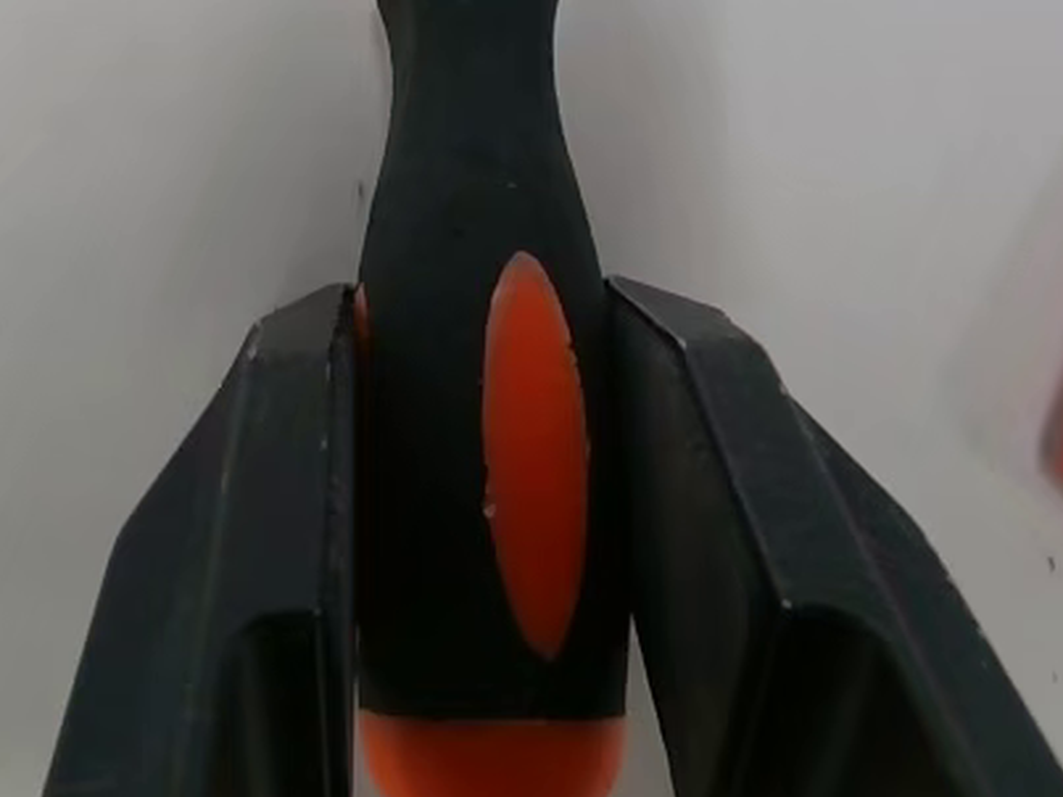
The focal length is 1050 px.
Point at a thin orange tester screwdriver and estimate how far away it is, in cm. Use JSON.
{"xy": [491, 618], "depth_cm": 7.7}
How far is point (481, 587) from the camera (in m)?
0.078
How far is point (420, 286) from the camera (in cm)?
8.5
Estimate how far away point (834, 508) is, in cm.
6.3
